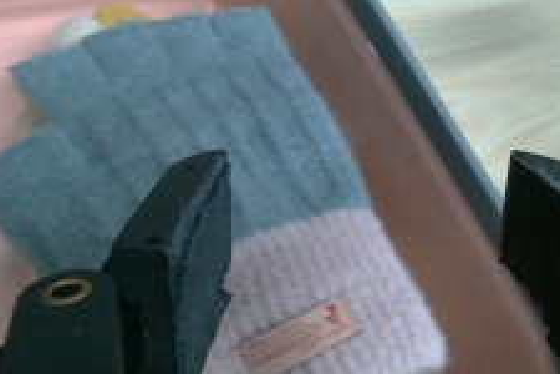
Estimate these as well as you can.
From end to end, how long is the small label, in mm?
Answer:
31
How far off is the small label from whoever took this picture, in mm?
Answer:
132
